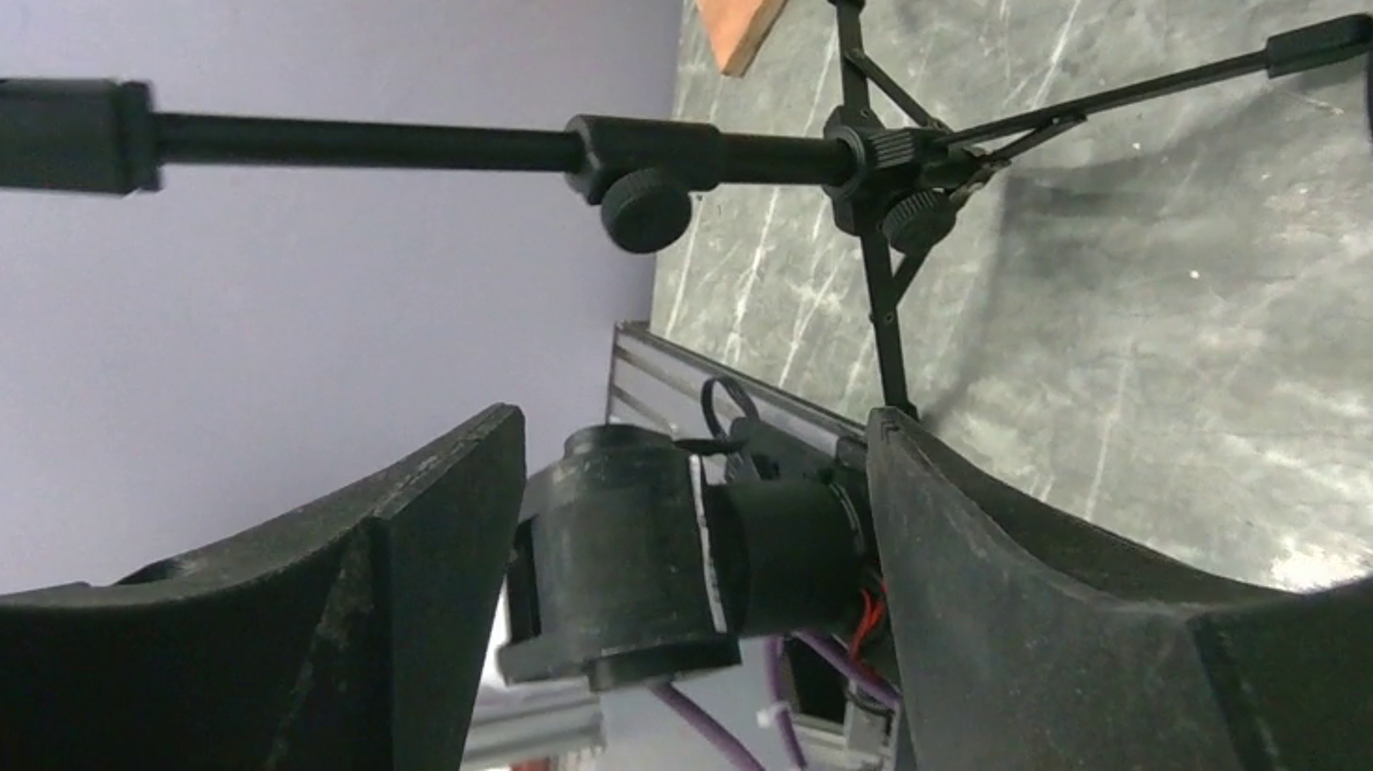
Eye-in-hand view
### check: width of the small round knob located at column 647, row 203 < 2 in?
Yes.

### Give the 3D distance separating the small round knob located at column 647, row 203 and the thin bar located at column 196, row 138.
~9.2 cm.

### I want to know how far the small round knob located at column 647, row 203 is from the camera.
~19.1 cm.

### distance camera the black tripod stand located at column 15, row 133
~13.7 cm.

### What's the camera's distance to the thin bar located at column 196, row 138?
~15.5 cm.

